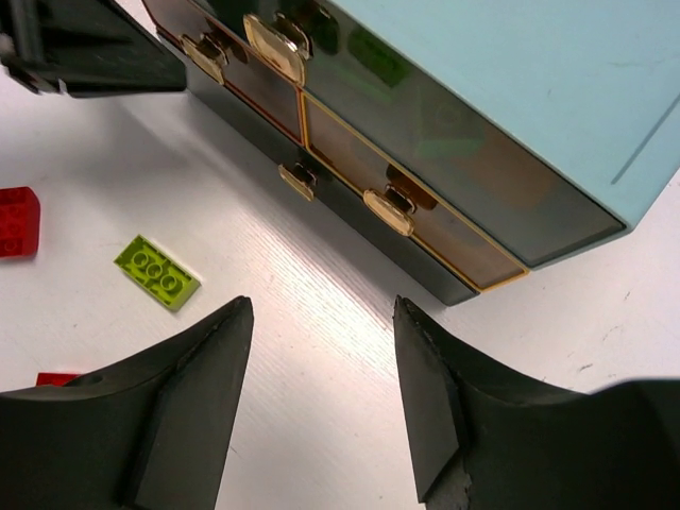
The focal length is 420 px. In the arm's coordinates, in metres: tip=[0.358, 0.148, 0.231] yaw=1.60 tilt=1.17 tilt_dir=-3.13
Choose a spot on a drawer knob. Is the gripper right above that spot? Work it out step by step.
Drawer knob: pixel (390, 206)
Going straight down, the gripper lands at: (322, 351)
Gap right in the picture ≈ 0.039 m
Gap up in the picture ≈ 0.075 m
Picture right, in the arm's axes = (cos(yaw), sin(yaw)) = (cos(1.60), sin(1.60)) = (-0.029, 1.000)
Picture up, in the arm's axes = (-sin(yaw), cos(yaw)) = (-1.000, -0.029)
Move = gap right × picture right + gap up × picture up = 0.039 × (-0.029, 1.000) + 0.075 × (-1.000, -0.029) = (-0.076, 0.037) m
New position = tip + move = (0.358, 0.148) + (-0.076, 0.037) = (0.282, 0.185) m
Length of the move = √((-0.076)² + 0.037²) = 0.085 m
Lined up (within 0.02 m)? 0.085 ≥ 0.02, so no
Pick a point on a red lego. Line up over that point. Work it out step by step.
Red lego: pixel (19, 206)
Going straight down, the gripper lands at: (322, 351)
Gap right in the picture ≈ -0.266 m
Gap up in the picture ≈ 0.120 m
Picture right, in the arm's axes = (cos(yaw), sin(yaw)) = (cos(1.60), sin(1.60)) = (-0.029, 1.000)
Picture up, in the arm's axes = (-sin(yaw), cos(yaw)) = (-1.000, -0.029)
Move = gap right × picture right + gap up × picture up = -0.266 × (-0.029, 1.000) + 0.120 × (-1.000, -0.029) = (-0.112, -0.269) m
New position = tip + move = (0.358, 0.148) + (-0.112, -0.269) = (0.246, -0.121) m
Length of the move = √((-0.112)² + (-0.269)²) = 0.291 m
Lined up before moving (within 0.02 m)? 0.291 ≥ 0.02, so no
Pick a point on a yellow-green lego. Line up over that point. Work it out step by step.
Yellow-green lego: pixel (154, 271)
Going straight down, the gripper lands at: (322, 351)
Gap right in the picture ≈ -0.145 m
Gap up in the picture ≈ 0.065 m
Picture right, in the arm's axes = (cos(yaw), sin(yaw)) = (cos(1.60), sin(1.60)) = (-0.029, 1.000)
Picture up, in the arm's axes = (-sin(yaw), cos(yaw)) = (-1.000, -0.029)
Move = gap right × picture right + gap up × picture up = -0.145 × (-0.029, 1.000) + 0.065 × (-1.000, -0.029) = (-0.061, -0.147) m
New position = tip + move = (0.358, 0.148) + (-0.061, -0.147) = (0.297, 0.001) m
Length of the move = √((-0.061)² + (-0.147)²) = 0.159 m
Lined up before moving (within 0.02 m)? 0.159 ≥ 0.02, so no
